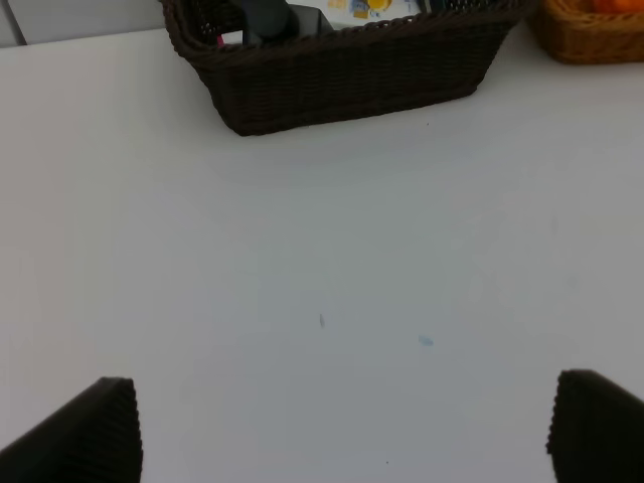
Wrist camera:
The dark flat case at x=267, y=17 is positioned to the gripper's left.
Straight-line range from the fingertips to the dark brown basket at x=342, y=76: 40.3 cm.
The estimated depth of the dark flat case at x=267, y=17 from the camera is 46.8 cm.
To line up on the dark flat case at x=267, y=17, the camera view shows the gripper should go up.
